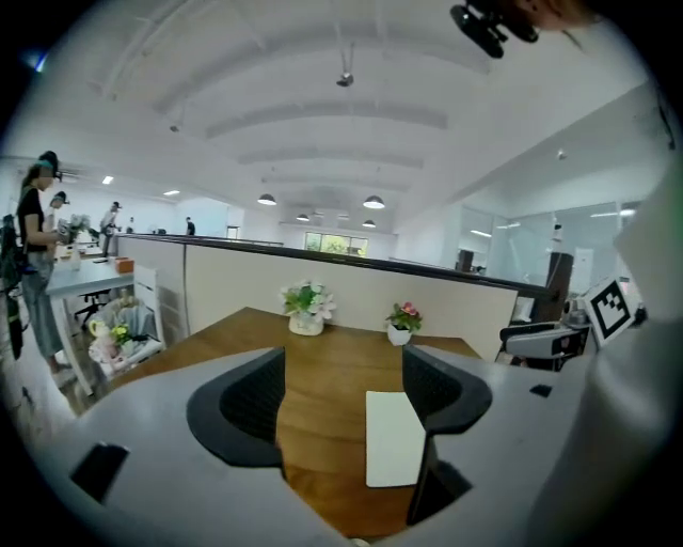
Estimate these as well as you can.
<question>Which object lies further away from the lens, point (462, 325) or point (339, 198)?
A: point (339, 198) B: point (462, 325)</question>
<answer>A</answer>
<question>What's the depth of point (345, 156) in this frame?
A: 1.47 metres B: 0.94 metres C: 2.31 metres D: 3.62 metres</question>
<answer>D</answer>
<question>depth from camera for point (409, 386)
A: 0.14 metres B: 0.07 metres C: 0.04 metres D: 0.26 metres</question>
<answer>B</answer>
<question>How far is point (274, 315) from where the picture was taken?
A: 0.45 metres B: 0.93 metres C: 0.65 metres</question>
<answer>C</answer>
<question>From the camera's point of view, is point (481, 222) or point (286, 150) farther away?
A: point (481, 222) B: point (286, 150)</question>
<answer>B</answer>
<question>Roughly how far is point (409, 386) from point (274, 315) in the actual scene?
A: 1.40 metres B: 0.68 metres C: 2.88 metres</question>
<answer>B</answer>
